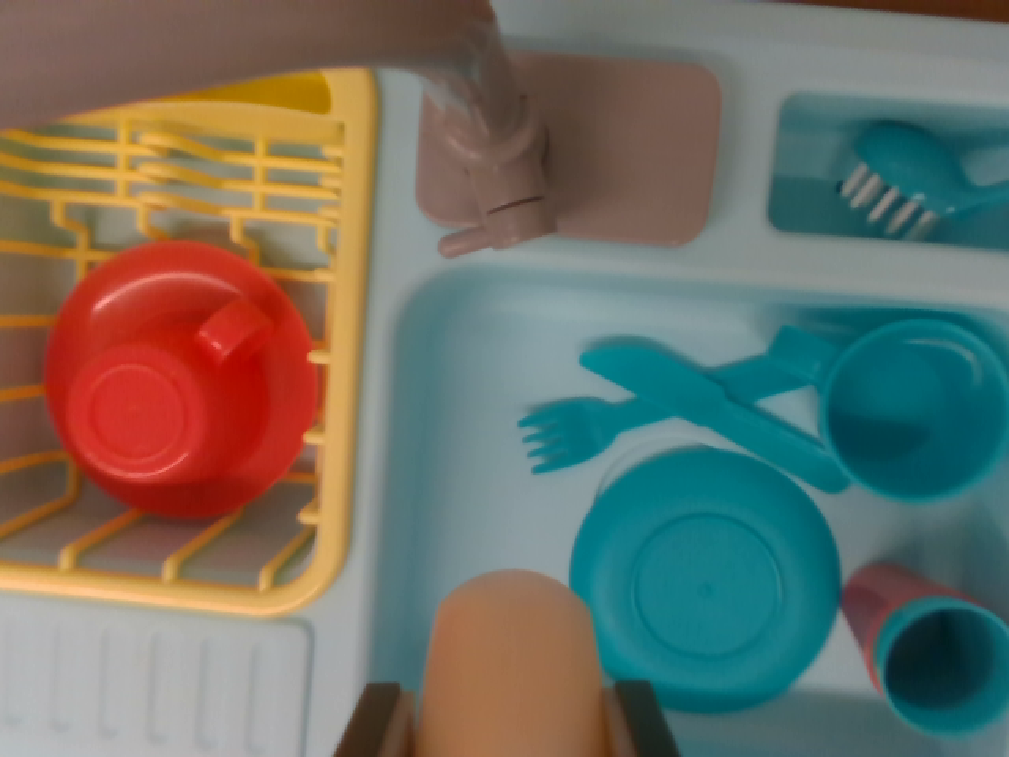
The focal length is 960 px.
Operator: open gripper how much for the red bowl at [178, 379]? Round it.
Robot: 10 cm
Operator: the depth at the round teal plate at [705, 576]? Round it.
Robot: 35 cm
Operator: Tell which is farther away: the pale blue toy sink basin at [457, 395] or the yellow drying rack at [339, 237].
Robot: The pale blue toy sink basin
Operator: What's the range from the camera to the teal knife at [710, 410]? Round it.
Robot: 35 cm
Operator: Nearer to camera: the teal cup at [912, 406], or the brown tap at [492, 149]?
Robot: The brown tap
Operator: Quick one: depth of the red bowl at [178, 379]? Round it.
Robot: 31 cm
